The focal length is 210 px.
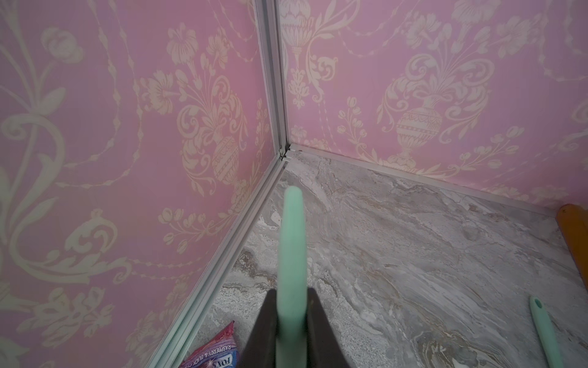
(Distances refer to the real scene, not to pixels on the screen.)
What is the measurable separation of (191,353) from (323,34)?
552 millimetres

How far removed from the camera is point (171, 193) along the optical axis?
0.996ft

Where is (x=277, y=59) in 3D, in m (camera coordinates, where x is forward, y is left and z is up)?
(0.433, 0.031, 0.237)

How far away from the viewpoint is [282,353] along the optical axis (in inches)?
2.90

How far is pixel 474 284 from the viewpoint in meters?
0.35

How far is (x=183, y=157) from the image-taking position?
30.7 centimetres

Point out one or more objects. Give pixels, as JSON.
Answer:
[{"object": "spatula", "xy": [292, 242]}]

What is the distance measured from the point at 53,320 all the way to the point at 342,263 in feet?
1.24

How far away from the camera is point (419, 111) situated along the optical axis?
0.41 metres

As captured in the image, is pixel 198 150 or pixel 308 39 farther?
pixel 308 39

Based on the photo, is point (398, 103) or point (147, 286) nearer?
point (147, 286)

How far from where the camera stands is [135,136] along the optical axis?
0.24 metres

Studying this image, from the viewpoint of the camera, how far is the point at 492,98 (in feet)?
1.16

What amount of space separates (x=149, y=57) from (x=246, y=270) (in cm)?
33.3

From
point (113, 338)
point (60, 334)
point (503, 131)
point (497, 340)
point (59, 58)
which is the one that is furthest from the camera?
point (503, 131)

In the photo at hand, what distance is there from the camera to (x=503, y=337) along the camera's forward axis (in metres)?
0.31

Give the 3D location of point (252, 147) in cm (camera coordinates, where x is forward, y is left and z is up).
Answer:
(49.2, 9.3, 7.5)

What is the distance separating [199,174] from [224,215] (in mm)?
134
